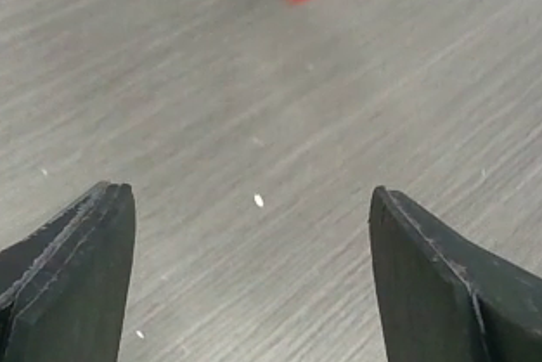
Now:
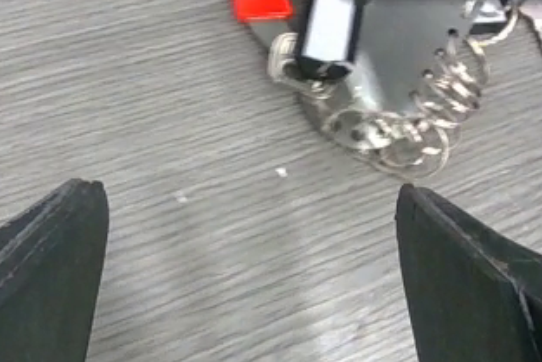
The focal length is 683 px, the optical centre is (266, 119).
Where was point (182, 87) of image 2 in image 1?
hidden
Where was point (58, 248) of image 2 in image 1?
on the gripper
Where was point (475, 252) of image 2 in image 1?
on the gripper
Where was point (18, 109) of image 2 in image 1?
out of view
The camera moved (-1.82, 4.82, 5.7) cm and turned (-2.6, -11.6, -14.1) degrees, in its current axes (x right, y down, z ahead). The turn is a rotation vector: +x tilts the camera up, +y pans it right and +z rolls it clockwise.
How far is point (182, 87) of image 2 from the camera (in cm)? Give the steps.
In image 1: hidden, so can't triangulate
Depth ~ 22.4 cm
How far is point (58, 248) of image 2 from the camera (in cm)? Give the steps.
In image 1: it moves with the camera, so can't triangulate
Depth ~ 11.5 cm
